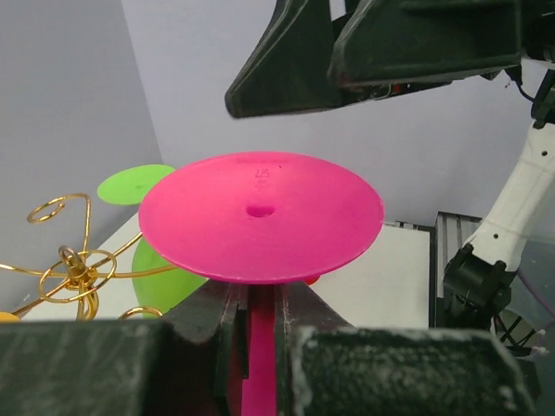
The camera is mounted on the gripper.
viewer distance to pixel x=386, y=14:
12.0 cm.
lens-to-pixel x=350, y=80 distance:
11.7 cm.
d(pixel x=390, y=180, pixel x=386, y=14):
73.6 cm.
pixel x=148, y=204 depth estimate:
11.3 cm.
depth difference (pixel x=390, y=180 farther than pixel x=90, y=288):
54.7 cm.
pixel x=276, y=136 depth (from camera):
86.2 cm.
